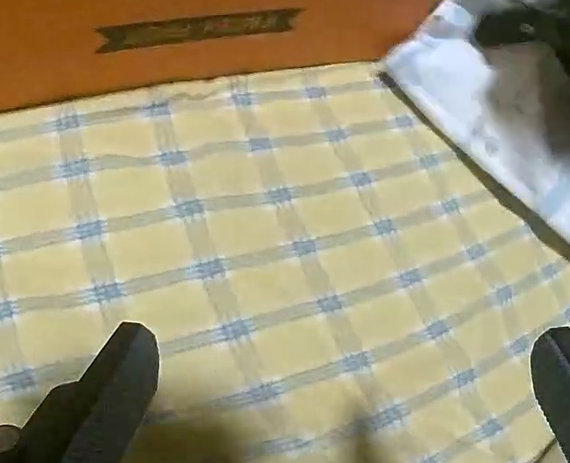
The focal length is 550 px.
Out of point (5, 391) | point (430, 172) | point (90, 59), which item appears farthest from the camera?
point (430, 172)

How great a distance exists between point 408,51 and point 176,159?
148 mm

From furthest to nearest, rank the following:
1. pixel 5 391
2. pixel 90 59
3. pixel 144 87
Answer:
1. pixel 144 87
2. pixel 90 59
3. pixel 5 391

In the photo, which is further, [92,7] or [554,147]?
[554,147]

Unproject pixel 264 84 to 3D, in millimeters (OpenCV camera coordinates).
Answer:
(-12, -80, 293)

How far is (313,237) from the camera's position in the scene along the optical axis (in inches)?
10.24

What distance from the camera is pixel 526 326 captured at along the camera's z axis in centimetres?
27.2

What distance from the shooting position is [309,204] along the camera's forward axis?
0.881ft

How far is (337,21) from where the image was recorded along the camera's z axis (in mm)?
271

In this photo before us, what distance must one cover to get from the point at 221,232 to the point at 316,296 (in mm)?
52

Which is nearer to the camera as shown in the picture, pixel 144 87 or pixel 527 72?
pixel 144 87

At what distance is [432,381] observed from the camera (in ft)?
0.796

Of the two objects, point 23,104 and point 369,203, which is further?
point 369,203

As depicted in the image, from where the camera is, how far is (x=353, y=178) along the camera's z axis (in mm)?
284

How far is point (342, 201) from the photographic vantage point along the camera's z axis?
0.275m

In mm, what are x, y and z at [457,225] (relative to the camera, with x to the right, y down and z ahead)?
(94, -3, 289)

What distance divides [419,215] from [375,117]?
6.5 centimetres

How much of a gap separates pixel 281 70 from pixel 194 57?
0.064m

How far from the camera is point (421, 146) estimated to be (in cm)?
30.9

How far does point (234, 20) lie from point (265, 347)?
0.147 metres

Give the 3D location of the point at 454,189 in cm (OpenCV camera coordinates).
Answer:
(9.7, -2.3, 30.1)

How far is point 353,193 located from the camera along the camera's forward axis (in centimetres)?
27.9

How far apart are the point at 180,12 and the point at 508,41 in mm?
185
